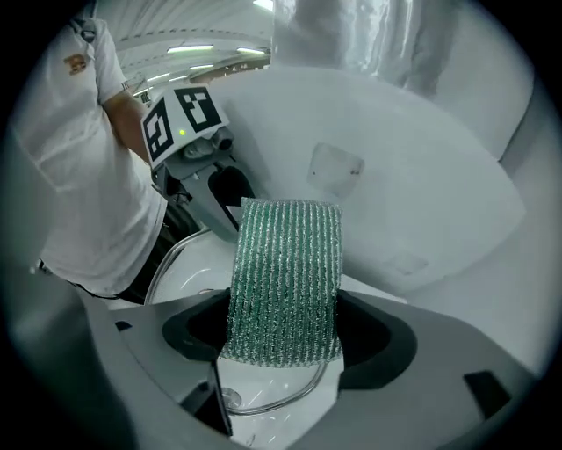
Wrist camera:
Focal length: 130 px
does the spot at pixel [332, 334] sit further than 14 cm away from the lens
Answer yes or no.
no

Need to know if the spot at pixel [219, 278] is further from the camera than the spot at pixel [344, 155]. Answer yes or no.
yes

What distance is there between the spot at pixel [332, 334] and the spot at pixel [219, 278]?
roughly 19.4 cm

